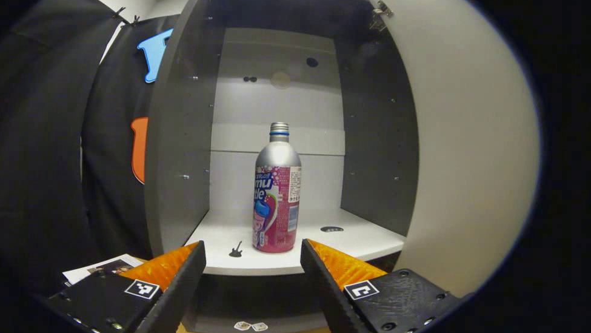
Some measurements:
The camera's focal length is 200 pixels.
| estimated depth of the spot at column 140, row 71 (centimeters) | 51.3 |
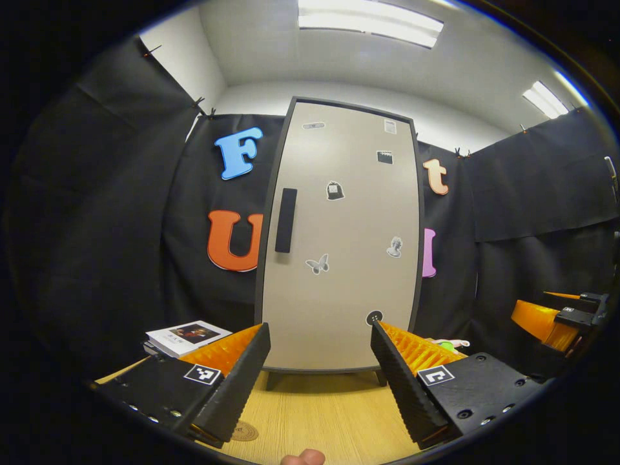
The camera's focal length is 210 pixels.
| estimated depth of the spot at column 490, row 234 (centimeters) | 90.1 |
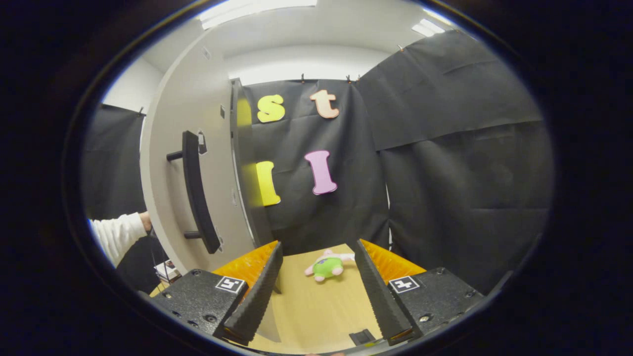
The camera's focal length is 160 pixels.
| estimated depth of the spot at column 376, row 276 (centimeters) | 7.9 |
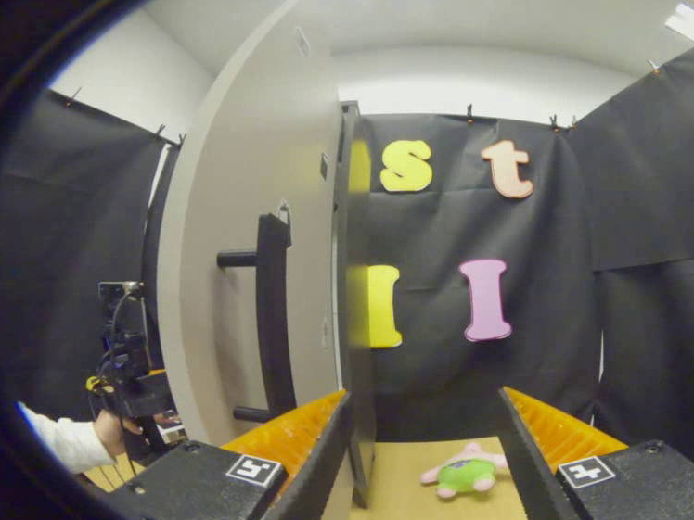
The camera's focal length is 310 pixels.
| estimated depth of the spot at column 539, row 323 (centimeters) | 70.9 |
